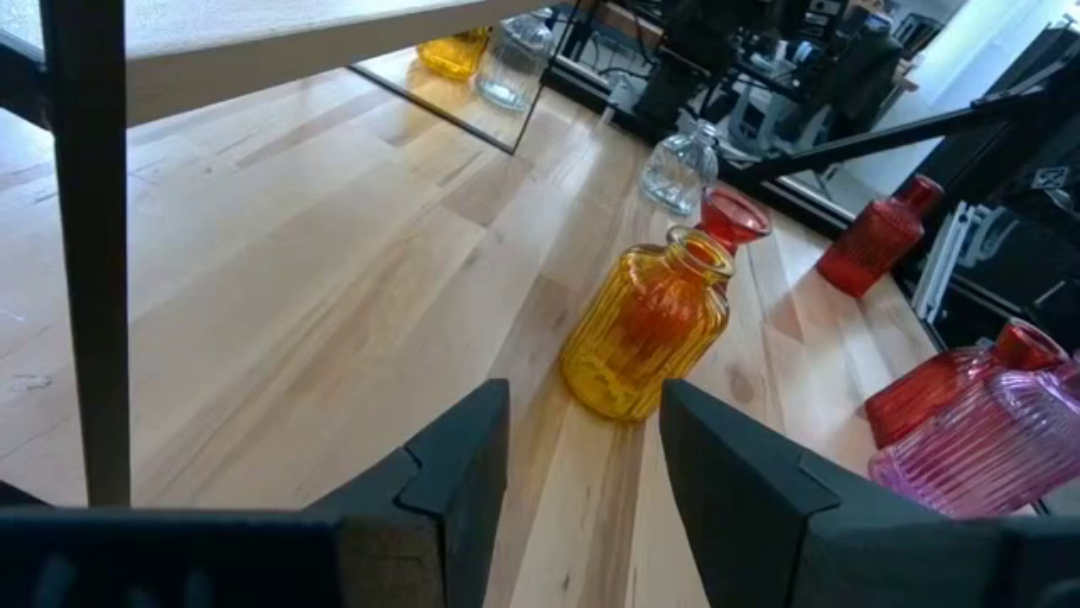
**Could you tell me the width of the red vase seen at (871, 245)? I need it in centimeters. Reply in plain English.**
The breadth of the red vase seen at (871, 245) is about 5.7 cm.

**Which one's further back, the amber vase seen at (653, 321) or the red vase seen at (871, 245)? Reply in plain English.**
Between the amber vase seen at (653, 321) and the red vase seen at (871, 245), the one lying at greater depth is the red vase.

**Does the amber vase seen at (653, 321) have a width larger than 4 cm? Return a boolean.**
True

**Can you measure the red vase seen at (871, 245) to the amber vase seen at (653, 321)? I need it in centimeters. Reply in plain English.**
The distance of the red vase seen at (871, 245) from the amber vase seen at (653, 321) is about 41.7 cm.

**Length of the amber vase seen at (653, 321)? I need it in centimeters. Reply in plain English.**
Physically, the amber vase seen at (653, 321) is about 10.0 cm in length.

